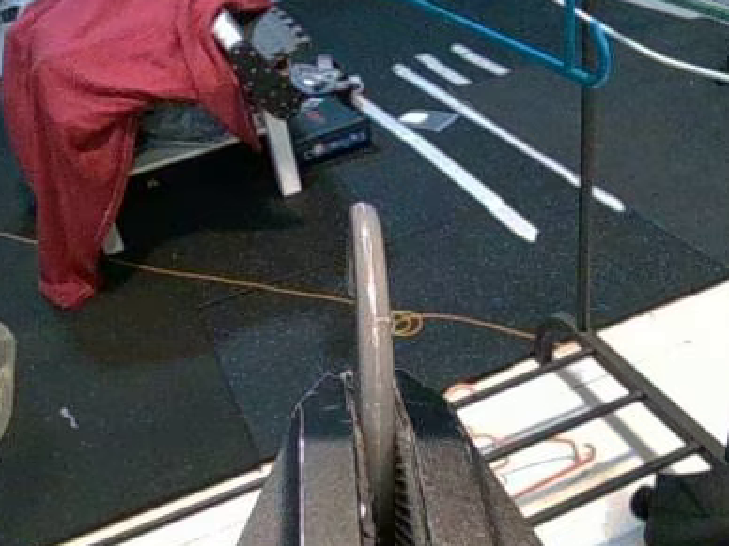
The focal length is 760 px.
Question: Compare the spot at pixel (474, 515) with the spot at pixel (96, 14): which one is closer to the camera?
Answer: the spot at pixel (474, 515)

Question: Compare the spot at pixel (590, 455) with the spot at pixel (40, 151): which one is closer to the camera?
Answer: the spot at pixel (590, 455)

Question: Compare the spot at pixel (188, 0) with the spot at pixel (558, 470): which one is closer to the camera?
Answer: the spot at pixel (558, 470)

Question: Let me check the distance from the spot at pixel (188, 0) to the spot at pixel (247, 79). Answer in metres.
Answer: about 0.21 m

